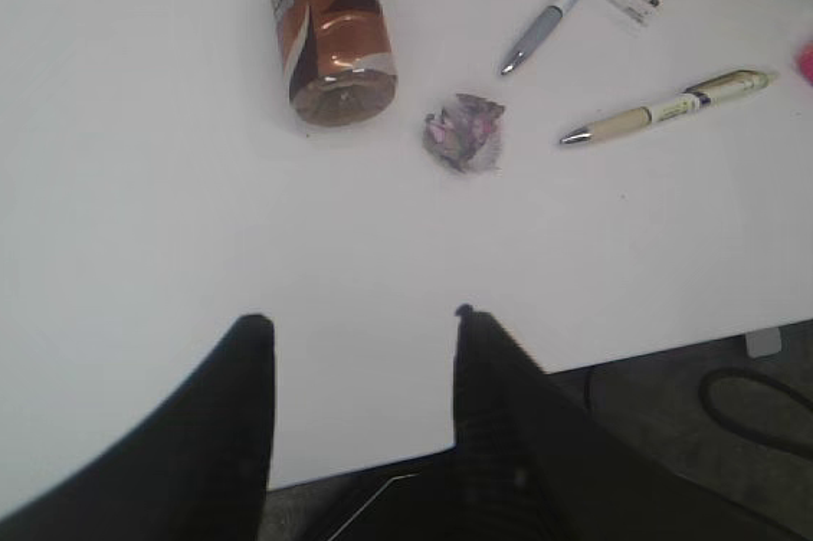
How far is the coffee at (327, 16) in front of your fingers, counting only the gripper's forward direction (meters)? 0.253 meters.
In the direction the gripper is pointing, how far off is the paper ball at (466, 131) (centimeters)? 26.0 centimeters.
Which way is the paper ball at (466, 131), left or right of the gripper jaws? Right.
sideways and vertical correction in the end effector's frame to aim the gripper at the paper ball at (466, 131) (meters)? 0.056 meters to the right and 0.040 meters down.
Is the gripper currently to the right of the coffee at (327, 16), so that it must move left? Yep.
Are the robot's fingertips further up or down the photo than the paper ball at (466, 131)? Down.
